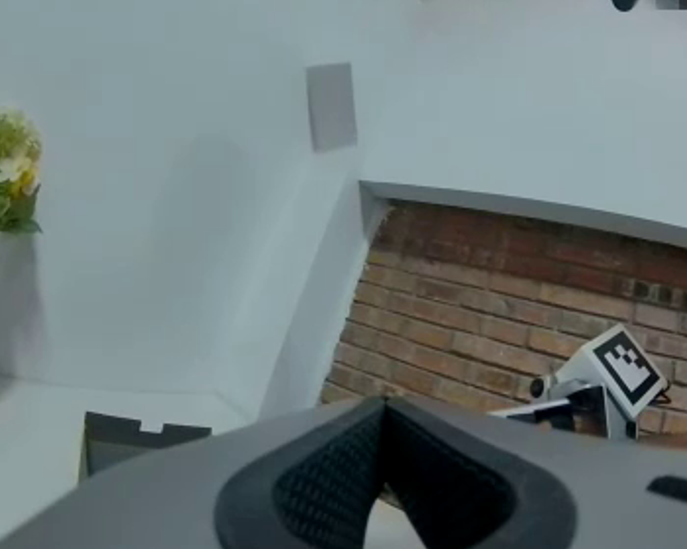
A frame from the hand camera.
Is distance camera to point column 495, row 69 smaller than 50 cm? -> No.
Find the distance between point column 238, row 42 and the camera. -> Roughly 51.9 cm.
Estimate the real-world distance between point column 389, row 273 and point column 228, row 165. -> They're about 48.0 cm apart.
